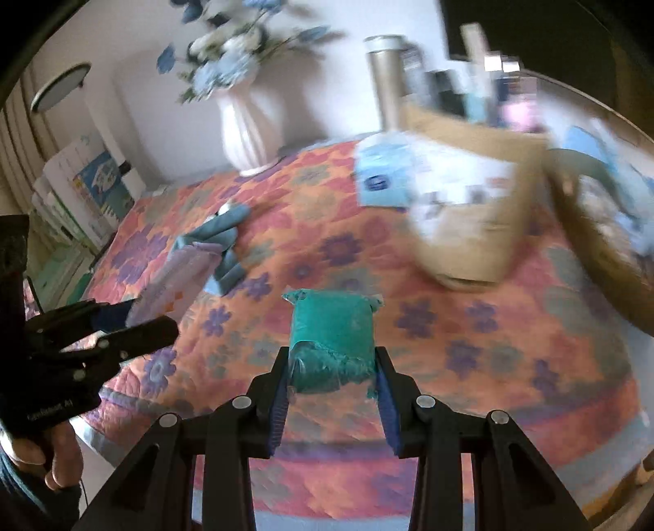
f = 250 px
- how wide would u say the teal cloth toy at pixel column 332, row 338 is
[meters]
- 0.036 meters
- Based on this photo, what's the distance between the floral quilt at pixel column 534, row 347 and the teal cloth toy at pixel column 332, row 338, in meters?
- 0.144 meters
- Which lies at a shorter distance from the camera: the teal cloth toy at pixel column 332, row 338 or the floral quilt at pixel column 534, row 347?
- the teal cloth toy
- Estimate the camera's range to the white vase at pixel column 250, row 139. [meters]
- 0.336 meters
